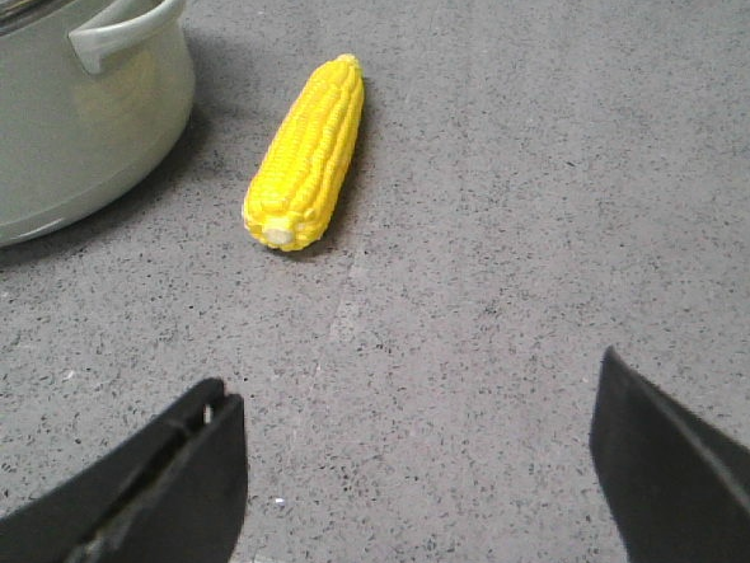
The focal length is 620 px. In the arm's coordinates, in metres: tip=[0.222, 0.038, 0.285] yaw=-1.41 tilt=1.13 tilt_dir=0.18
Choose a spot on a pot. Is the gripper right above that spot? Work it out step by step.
Pot: pixel (97, 78)
Going straight down, the gripper lands: below the image
Offset right in the image ≈ -0.171 m
Offset up in the image ≈ 0.241 m
Image right, in the arm's axes = (cos(yaw), sin(yaw)) = (cos(-1.41), sin(-1.41)) = (0.160, -0.987)
Image up, in the arm's axes = (-sin(yaw), cos(yaw)) = (0.987, 0.160)
Move = offset right × image right + offset up × image up = -0.171 × (0.160, -0.987) + 0.241 × (0.987, 0.160) = (0.211, 0.207) m
Goal = tip + move = (0.222, 0.038) + (0.211, 0.207) = (0.433, 0.245) m
Length of the move = √(0.211² + 0.207²) = 0.296 m
Lined up (within 0.02 m)? 0.296 ≥ 0.02, so no
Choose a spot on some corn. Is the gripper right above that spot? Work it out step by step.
Corn: pixel (293, 195)
Going straight down, the gripper lands: below the image
Offset right in the image ≈ -0.072 m
Offset up in the image ≈ 0.202 m
Image right, in the arm's axes = (cos(yaw), sin(yaw)) = (cos(-1.41), sin(-1.41)) = (0.160, -0.987)
Image up, in the arm's axes = (-sin(yaw), cos(yaw)) = (0.987, 0.160)
Move = offset right × image right + offset up × image up = -0.072 × (0.160, -0.987) + 0.202 × (0.987, 0.160) = (0.188, 0.103) m
Goal = tip + move = (0.222, 0.038) + (0.188, 0.103) = (0.410, 0.141) m
Length of the move = √(0.188² + 0.103²) = 0.214 m
Lined up (within 0.02 m)? 0.214 ≥ 0.02, so no
